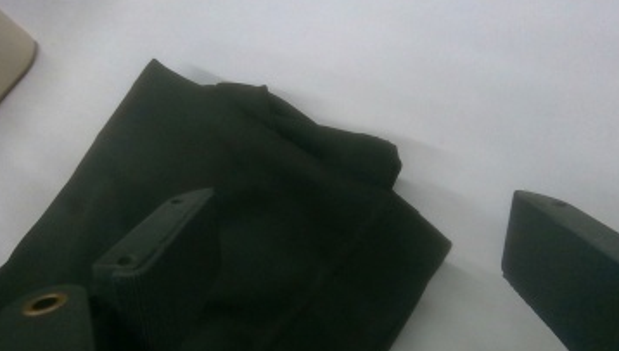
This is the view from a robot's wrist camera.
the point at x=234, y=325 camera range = 12.9 centimetres
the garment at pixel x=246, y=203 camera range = 14.6 centimetres
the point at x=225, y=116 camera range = 16.7 centimetres
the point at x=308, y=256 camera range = 12.7 centimetres
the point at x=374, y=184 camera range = 12.9 centimetres
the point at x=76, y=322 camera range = 5.7 centimetres
